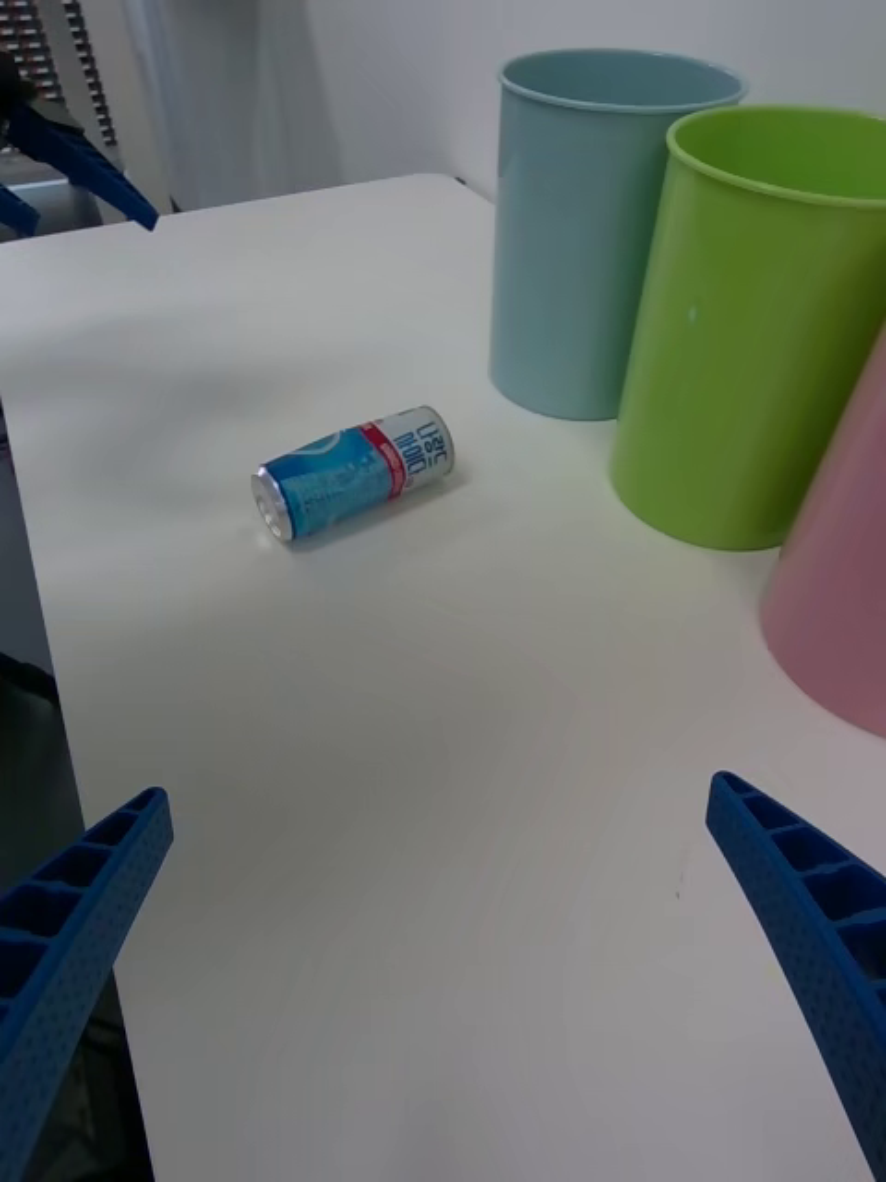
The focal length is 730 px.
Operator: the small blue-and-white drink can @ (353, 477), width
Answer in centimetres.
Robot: 5.4 cm
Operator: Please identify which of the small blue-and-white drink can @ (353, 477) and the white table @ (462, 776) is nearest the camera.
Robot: the white table
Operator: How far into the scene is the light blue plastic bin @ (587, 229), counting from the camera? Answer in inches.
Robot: 18.6 in
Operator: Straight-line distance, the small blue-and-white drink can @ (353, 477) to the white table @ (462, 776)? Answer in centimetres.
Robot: 20.5 cm
